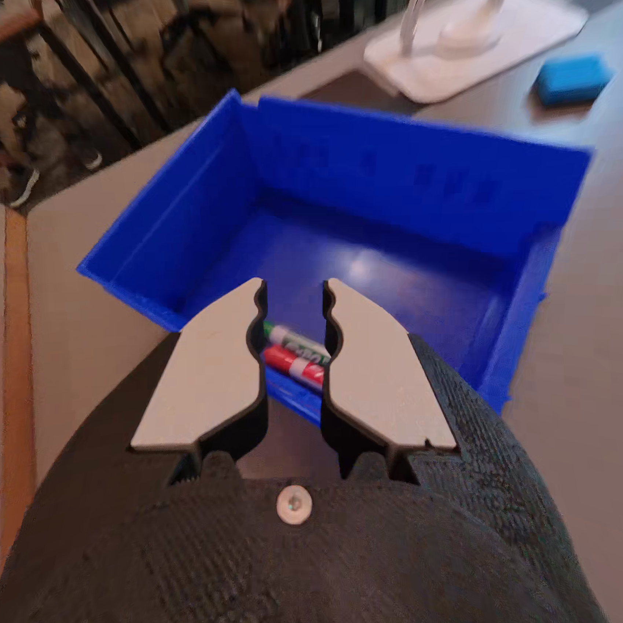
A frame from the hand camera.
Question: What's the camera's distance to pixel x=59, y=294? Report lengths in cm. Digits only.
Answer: 34.0

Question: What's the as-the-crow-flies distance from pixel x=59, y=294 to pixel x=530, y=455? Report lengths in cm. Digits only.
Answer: 48.7

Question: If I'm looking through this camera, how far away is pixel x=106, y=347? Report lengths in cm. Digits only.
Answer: 30.4

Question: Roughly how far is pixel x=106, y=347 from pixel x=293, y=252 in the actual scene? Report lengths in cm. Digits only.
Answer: 22.4

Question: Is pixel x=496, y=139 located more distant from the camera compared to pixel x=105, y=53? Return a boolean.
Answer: False

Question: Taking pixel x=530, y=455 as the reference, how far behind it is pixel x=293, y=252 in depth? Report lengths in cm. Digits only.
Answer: 9.2

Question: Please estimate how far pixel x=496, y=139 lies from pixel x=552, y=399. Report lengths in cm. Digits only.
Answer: 18.6

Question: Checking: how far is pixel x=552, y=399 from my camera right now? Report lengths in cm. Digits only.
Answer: 22.6

